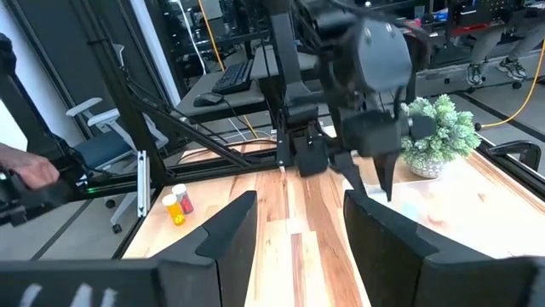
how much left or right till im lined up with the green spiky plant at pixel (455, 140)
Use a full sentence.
The left/right displacement of the green spiky plant at pixel (455, 140) relative to the tool tip is 28.3 centimetres to the right.

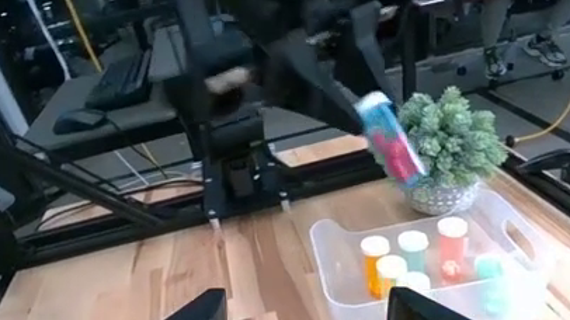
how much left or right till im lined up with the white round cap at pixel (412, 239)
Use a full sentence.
The left/right displacement of the white round cap at pixel (412, 239) relative to the tool tip is 12.7 centimetres to the right.

